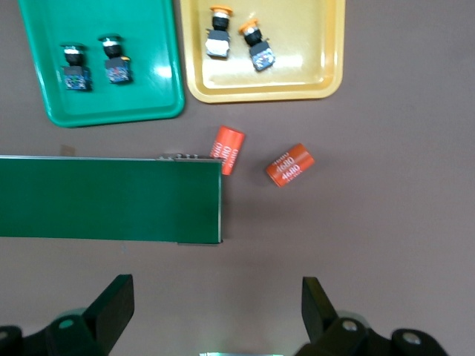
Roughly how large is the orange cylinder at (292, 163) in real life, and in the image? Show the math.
Physical size ≈ 8.1 cm
Edge pixels: (271, 179), (308, 152)
Apparent size = √((308 - 271)² + (179 - 152)²) = 46 px
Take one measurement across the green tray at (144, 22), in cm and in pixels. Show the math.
Physical size ≈ 25.2 cm
Edge pixels: (35, 64), (177, 51)
Apparent size = √((177 - 35)² + (64 - 51)²) = 143 px
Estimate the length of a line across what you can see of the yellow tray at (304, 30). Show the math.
Physical size ≈ 26.7 cm
Edge pixels: (185, 51), (343, 51)
Apparent size = 343 - 185 = 158 px
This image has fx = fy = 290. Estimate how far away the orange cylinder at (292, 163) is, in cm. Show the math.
Distance = focal length · physical size / apparent size = 290 · 8.1 / 46 = 51.1 cm
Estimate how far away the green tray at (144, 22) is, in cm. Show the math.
Distance = focal length · physical size / apparent size = 290 · 25.2 / 143 = 51.1 cm
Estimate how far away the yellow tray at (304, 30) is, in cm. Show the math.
Distance = focal length · physical size / apparent size = 290 · 26.7 / 158 = 49.0 cm
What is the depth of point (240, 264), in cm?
60.6
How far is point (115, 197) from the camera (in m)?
0.500
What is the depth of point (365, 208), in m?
0.570
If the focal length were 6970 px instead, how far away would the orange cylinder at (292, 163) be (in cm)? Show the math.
Distance = focal length · physical size / apparent size = 6970 · 8.1 / 46 = 1227.3 cm
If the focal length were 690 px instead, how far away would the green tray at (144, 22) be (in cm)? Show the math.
Distance = focal length · physical size / apparent size = 690 · 25.2 / 143 = 121.6 cm
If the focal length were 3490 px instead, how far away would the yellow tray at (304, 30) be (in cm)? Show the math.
Distance = focal length · physical size / apparent size = 3490 · 26.7 / 158 = 589.8 cm
